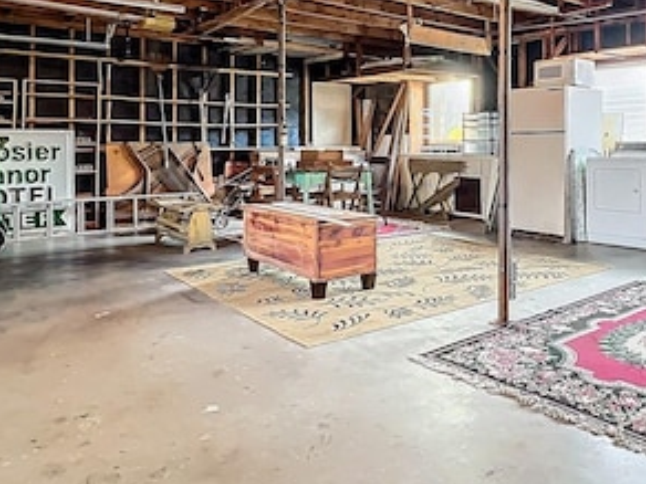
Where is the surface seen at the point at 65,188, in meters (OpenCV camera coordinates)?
(-3.28, -0.78, 8.73)

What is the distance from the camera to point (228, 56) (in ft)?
33.2

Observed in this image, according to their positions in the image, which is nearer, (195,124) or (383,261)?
(383,261)

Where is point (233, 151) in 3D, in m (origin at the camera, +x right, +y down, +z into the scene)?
(-1.39, -1.55, 10.30)

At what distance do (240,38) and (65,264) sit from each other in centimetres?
416

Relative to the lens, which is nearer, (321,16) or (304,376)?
(304,376)

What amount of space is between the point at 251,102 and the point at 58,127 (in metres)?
2.83

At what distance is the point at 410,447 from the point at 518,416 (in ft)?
1.76

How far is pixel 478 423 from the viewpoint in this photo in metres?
2.68

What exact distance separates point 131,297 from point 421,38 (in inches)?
172

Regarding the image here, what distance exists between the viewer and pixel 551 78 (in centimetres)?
700

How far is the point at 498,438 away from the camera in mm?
2536

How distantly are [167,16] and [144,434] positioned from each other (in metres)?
6.02

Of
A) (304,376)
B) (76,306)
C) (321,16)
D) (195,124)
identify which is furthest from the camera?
(195,124)

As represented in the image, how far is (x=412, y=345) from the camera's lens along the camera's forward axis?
12.0ft

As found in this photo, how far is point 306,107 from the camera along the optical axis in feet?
36.3

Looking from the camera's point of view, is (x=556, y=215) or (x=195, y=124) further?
(x=195, y=124)

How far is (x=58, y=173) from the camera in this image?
8700 millimetres

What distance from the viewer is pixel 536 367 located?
3.18 meters

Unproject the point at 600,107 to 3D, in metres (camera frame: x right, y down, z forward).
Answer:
(3.46, -1.67, 6.90)

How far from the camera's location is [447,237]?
7.43 meters

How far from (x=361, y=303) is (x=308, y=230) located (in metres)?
0.67

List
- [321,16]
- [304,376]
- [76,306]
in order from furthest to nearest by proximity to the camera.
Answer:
[321,16]
[76,306]
[304,376]
